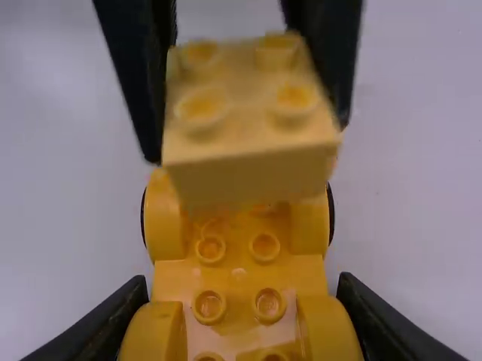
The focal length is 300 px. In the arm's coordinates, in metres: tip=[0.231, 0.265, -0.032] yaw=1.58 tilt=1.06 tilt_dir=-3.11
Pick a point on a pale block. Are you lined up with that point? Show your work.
Pale block: pixel (245, 144)
Where the gripper would land if lowered straight down: (244, 292)
Gap right in the image ≈ 0.003 m
Gap up in the image ≈ 0.012 m
Image right, in the arm's axes = (cos(yaw), sin(yaw)) = (cos(1.58), sin(1.58)) = (-0.009, 1.000)
Image up, in the arm's axes = (-sin(yaw), cos(yaw)) = (-1.000, -0.009)
Move = gap right × image right + gap up × image up = 0.003 × (-0.009, 1.000) + 0.012 × (-1.000, -0.009) = (-0.012, 0.003) m
Goal = tip + move = (0.231, 0.265) + (-0.012, 0.003) = (0.219, 0.268) m
Distance to move = √((-0.012)² + 0.003²) = 0.012 m
Lined up (within 0.02 m)? 0.012 < 0.02, so yes
